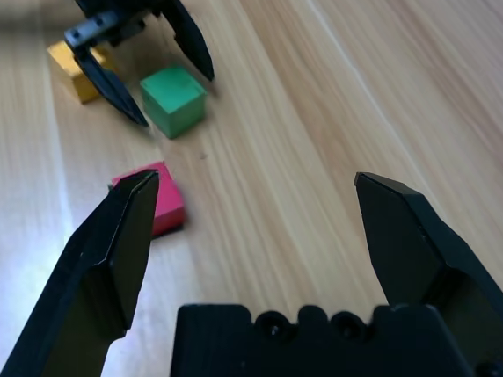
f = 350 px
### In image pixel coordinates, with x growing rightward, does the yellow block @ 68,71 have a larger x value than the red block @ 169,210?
no

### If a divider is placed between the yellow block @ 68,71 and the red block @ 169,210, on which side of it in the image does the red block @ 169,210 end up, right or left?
right

